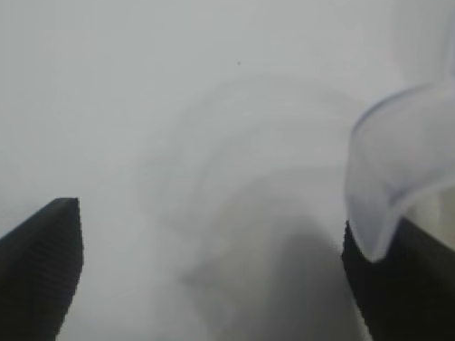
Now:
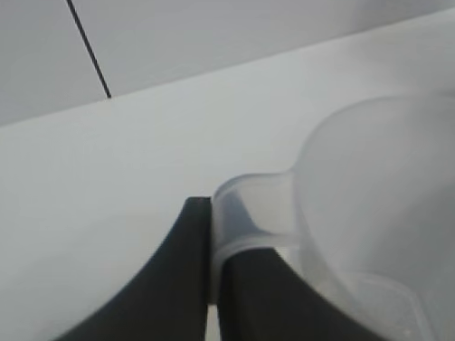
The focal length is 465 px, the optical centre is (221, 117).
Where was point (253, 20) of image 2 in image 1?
out of view
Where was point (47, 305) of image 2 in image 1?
[38, 107]
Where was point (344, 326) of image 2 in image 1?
on the gripper
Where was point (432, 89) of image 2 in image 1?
out of view
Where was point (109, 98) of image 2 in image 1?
out of view
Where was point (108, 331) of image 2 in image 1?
on the gripper
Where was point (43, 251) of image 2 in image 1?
[29, 50]
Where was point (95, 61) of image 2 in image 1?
out of view
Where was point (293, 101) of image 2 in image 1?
out of view
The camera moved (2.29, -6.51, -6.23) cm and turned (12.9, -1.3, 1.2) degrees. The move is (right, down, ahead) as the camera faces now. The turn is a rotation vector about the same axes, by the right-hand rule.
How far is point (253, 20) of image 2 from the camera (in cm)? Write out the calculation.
Match in image 1: out of view, so can't triangulate
Depth by eye ≈ 40.8 cm
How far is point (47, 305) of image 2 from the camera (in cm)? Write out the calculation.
Match in image 1: (38, 107)
Lens distortion: small
With the camera's turn undone = (38, 107) rotated by (-12.9, 1.3, -1.2) degrees = (47, 216)
Parallax in y = 216 - 305 = -89 px
Pixels from centre = 216 - 117 = 99 px
Depth = (focal length · move down - pixels from centre · move ahead) / parallax = (465 · (-6.51) - 99 · (-6.23)) / (-89) = (-3027.15 - (-616.77)) / (-89) = -2410.38 / (-89) = 27.1 cm
